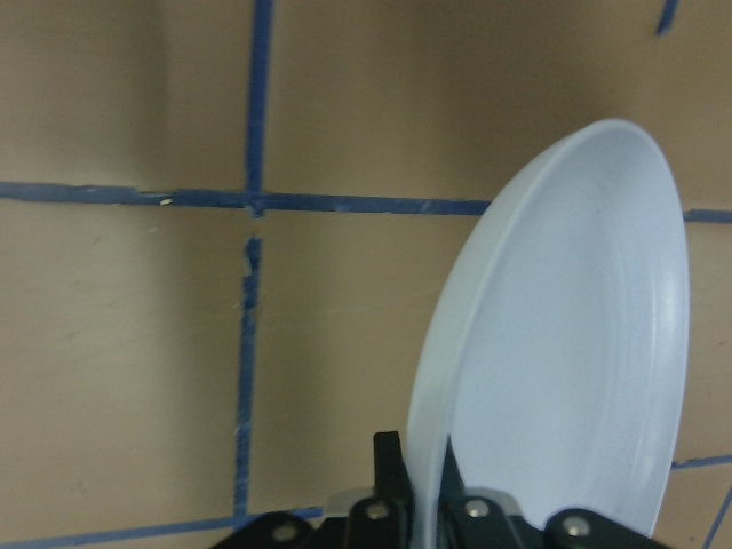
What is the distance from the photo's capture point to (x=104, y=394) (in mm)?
331

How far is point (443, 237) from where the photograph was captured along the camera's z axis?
34.8 cm

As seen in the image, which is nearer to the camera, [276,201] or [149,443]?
[276,201]

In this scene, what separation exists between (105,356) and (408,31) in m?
0.261

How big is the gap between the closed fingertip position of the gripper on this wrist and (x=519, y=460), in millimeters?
77

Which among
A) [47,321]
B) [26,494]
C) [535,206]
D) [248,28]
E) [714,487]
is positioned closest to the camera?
[535,206]

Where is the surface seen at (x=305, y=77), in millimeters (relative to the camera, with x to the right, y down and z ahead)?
(-35, -109, 291)

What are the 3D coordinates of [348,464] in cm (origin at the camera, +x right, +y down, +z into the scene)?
(-1.6, 14.2, 40.0)

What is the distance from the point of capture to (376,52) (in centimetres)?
29.5

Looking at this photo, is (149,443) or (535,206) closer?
(535,206)

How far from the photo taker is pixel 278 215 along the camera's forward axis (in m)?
0.316

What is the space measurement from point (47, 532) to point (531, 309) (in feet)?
1.176

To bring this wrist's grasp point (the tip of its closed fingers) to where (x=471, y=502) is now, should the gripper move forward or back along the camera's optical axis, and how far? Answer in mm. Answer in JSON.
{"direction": "back", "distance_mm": 46}

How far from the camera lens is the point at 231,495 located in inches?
15.12

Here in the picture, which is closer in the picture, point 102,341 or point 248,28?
point 248,28

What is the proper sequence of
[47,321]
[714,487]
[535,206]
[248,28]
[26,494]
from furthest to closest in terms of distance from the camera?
[714,487] → [26,494] → [47,321] → [248,28] → [535,206]

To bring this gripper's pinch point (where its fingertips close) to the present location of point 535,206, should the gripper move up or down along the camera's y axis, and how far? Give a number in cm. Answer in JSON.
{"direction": "up", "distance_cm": 8.2}

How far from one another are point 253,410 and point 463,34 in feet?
0.891

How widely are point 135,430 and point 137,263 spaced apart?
0.117 m

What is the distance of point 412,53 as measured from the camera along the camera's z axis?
0.300 m

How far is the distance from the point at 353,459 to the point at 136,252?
217 mm

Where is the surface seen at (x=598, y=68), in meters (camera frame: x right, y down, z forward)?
(0.143, -0.130, 0.329)

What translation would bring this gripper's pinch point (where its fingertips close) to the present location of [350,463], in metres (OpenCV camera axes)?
(-0.026, 0.084, 0.240)

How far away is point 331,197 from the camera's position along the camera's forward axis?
32.0cm

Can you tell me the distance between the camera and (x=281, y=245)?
32.4 centimetres

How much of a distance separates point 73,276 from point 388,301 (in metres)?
0.189

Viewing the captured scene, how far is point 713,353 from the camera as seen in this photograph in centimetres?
45.2
